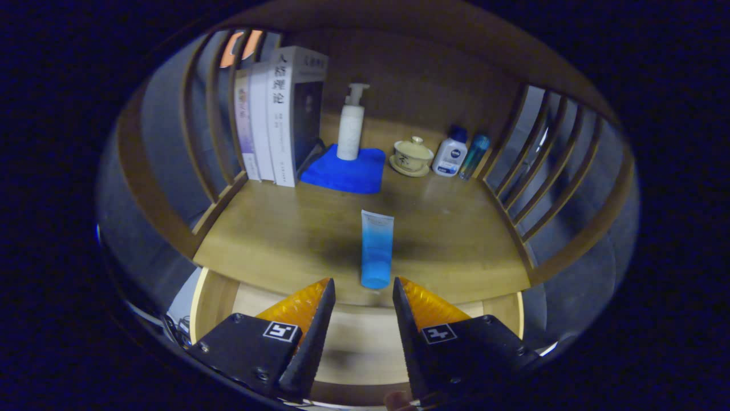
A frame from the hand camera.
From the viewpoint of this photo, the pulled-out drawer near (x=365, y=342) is 21 centimeters away.
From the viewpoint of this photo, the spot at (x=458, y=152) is 36 centimeters away.
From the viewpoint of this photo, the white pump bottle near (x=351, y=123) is 31 centimeters away.
